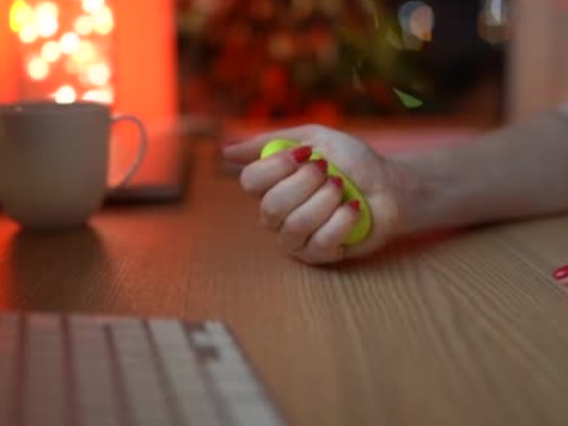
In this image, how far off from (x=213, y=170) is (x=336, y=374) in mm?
746

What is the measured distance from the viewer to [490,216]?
75 centimetres

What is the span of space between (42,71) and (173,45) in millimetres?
478

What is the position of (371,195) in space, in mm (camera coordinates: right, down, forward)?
(74, -15, 661)

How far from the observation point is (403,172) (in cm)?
70

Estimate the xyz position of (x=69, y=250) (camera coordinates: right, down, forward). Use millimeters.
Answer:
(-190, 33, 704)

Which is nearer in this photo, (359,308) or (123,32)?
(359,308)

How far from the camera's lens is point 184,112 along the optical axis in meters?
1.88

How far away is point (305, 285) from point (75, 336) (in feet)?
0.69

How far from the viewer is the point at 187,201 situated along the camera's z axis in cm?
92

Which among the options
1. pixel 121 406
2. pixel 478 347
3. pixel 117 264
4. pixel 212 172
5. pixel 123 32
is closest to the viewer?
pixel 121 406

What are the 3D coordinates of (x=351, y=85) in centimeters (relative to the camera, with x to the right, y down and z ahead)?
(15, -28, 172)

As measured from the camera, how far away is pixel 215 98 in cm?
187

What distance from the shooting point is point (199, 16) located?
177cm

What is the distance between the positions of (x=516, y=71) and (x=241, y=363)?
1783 mm

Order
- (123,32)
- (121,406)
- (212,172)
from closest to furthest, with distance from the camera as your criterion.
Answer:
(121,406)
(212,172)
(123,32)

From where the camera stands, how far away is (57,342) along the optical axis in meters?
0.41

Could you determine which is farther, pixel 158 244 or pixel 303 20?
pixel 303 20

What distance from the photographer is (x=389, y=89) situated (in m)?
1.53

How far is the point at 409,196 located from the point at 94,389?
403mm

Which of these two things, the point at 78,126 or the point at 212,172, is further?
the point at 212,172

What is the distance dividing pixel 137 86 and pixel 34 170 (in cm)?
89

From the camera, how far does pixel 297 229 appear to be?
2.00ft
